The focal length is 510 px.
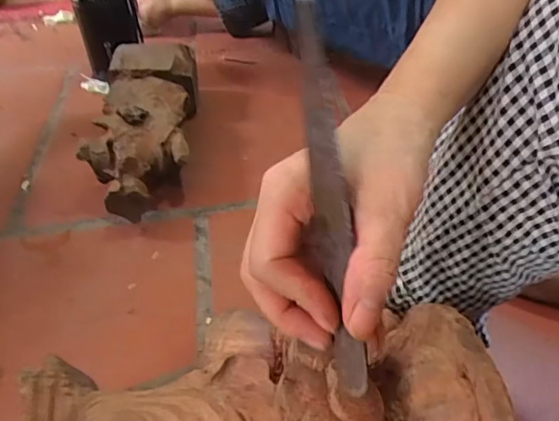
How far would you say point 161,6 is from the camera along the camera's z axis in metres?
1.10

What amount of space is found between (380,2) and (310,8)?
0.349 ft

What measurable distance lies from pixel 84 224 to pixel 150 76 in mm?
260

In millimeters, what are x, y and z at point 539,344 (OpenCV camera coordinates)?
(269, 138, 524)

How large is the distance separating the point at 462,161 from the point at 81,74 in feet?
2.85

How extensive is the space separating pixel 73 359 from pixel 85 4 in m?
0.64

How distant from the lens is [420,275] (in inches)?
14.43

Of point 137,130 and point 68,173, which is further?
point 68,173

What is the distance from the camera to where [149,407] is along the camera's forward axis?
0.912ft

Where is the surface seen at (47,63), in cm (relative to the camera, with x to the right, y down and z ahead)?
(-47.3, -30.1, 105.9)

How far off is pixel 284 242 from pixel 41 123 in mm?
818

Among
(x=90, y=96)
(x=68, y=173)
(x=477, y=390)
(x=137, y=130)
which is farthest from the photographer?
(x=90, y=96)

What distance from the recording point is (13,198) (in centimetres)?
74.7

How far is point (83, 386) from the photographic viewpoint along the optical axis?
1.012 ft

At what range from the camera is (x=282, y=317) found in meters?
0.24

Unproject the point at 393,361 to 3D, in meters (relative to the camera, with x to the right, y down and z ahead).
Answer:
(0.072, 0.095, 0.321)

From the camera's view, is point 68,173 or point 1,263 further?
point 68,173

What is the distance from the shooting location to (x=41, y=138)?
0.88m

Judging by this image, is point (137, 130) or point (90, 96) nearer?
point (137, 130)

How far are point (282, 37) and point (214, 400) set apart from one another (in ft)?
2.77

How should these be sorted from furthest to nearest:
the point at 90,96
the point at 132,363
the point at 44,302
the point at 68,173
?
the point at 90,96 → the point at 68,173 → the point at 44,302 → the point at 132,363

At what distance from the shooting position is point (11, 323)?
0.58 metres

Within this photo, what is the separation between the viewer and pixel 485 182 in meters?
0.30
